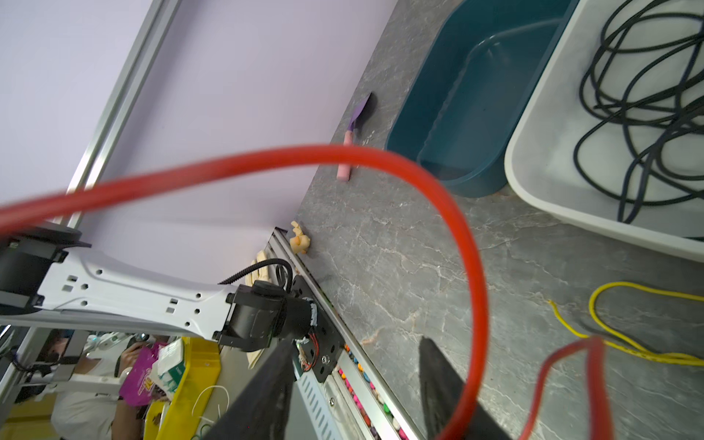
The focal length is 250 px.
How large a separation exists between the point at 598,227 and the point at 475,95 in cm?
24.1

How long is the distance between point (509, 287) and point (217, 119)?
0.615 meters

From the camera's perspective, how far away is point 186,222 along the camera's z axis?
1.942 ft

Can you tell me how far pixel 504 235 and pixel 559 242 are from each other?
4.5cm

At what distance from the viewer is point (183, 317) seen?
313 millimetres

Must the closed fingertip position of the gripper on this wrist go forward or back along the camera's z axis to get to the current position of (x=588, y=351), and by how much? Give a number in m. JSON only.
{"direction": "forward", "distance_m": 0.089}

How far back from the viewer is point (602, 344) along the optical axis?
179 mm

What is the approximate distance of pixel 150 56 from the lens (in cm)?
44.8

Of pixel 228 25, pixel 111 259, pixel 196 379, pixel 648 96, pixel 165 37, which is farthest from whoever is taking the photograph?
pixel 196 379

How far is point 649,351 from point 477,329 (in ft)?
0.637

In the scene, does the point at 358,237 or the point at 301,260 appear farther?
the point at 301,260

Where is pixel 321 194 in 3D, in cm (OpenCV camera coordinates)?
(-8.1, -3.7, 57.9)

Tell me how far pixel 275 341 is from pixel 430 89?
0.507 m

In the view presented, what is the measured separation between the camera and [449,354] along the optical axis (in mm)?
259

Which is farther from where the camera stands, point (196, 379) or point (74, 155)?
point (196, 379)

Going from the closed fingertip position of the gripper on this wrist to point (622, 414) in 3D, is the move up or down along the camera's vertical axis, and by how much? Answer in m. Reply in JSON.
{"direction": "down", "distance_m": 0.079}

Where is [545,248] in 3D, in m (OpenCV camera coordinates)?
(0.175, 0.032, 0.229)

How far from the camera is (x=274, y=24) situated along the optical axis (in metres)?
0.555

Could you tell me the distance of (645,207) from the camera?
0.618 ft

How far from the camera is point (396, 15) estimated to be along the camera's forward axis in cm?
60.6

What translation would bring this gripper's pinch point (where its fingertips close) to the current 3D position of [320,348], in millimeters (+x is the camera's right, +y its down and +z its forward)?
(-56, 155, 301)

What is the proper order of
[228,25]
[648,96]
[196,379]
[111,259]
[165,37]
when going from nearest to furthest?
[648,96] < [111,259] < [165,37] < [228,25] < [196,379]

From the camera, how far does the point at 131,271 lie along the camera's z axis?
12.11 inches

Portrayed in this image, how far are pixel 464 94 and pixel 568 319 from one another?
0.942 feet

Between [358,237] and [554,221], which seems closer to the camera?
[554,221]

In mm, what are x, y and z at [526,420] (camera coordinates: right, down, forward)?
(138, 159, 200)

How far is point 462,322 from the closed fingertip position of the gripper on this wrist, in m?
0.209
